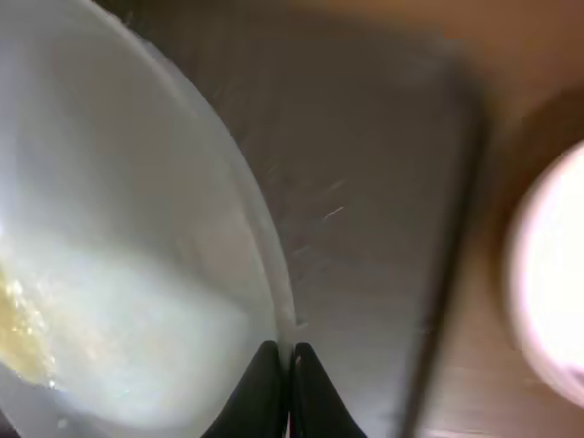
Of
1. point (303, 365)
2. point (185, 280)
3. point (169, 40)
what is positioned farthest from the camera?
point (169, 40)

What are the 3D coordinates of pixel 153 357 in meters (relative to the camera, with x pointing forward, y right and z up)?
(0.112, -0.040, -0.040)

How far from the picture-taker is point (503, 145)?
0.785ft

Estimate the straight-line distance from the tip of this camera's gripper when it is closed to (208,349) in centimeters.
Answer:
2.5

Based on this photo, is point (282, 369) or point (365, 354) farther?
point (365, 354)

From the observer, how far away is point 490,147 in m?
0.239

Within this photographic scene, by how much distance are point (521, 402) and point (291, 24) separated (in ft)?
0.889

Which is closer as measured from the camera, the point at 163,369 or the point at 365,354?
the point at 163,369

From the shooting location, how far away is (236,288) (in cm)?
10.2

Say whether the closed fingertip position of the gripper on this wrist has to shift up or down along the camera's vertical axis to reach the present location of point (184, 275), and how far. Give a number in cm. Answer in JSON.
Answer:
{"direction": "up", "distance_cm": 1.9}

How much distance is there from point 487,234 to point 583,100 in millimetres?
100

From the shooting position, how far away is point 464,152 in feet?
0.781

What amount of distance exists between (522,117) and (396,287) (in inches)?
5.05

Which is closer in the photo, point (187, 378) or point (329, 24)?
point (187, 378)

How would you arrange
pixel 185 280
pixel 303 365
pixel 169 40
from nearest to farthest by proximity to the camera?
1. pixel 303 365
2. pixel 185 280
3. pixel 169 40

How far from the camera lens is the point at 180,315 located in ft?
0.352

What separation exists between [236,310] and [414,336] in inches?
6.73

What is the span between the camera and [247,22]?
0.229m

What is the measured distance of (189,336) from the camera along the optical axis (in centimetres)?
10.8

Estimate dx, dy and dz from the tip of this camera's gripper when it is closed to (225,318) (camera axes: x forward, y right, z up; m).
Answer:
(0.010, -0.016, 0.008)

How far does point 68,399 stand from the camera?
0.122m

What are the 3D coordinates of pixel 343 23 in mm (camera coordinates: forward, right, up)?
(232, 30, 115)

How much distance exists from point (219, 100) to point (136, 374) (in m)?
0.163

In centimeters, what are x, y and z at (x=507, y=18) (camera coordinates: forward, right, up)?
(23.6, 12.9, 12.0)

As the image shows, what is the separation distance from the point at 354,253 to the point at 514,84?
14.0 centimetres

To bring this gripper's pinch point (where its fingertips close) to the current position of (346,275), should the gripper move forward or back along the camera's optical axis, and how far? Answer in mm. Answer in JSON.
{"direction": "forward", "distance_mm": 143}

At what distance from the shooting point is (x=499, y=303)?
0.801ft
